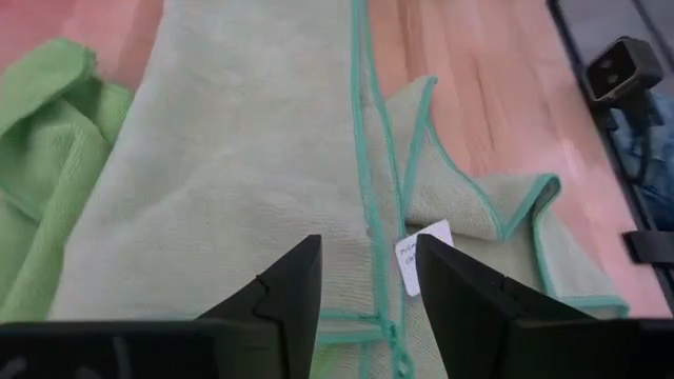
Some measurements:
The straight-line distance between the pale sage green towel at pixel (242, 180) and pixel (529, 246) is 0.203 m.
The camera is separated from pixel (562, 102) by 0.323 m.
Seen from the camera, the pale sage green towel at pixel (242, 180) lies at a depth of 0.210 m.
From the viewpoint of this photo, pixel (46, 299) is 0.161 m away.
Pixel (145, 148) sits 0.206 m from the camera.
Pixel (82, 233) lies at a distance from pixel (145, 148) of about 0.060 m.
